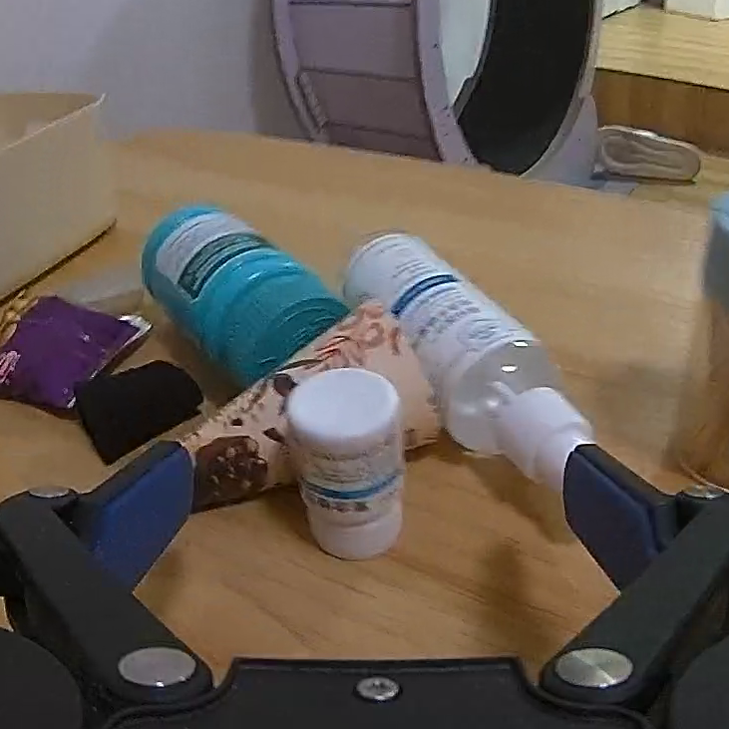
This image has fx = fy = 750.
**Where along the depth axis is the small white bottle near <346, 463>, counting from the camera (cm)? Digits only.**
17.2

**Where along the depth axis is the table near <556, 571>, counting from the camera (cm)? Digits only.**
18.1

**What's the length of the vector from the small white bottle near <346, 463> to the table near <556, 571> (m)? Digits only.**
0.065

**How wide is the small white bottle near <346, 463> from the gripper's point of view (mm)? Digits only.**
27

